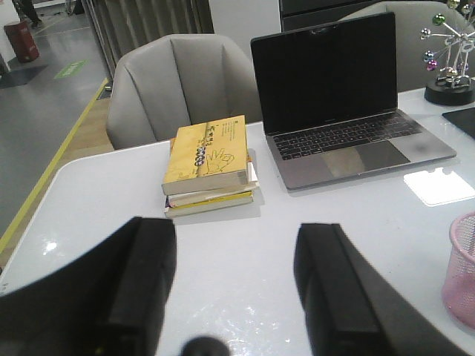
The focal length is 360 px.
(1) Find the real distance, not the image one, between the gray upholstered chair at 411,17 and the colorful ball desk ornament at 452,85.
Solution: Around 0.322 meters.
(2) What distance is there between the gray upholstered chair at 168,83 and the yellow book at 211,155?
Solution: approx 0.530 meters
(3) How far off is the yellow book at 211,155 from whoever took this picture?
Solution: 0.653 meters.
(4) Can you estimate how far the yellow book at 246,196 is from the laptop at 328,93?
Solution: Around 0.317 meters, point to point.
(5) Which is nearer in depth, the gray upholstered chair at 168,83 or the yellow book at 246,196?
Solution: It's the yellow book.
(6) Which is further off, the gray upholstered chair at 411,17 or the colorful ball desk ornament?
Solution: It's the gray upholstered chair.
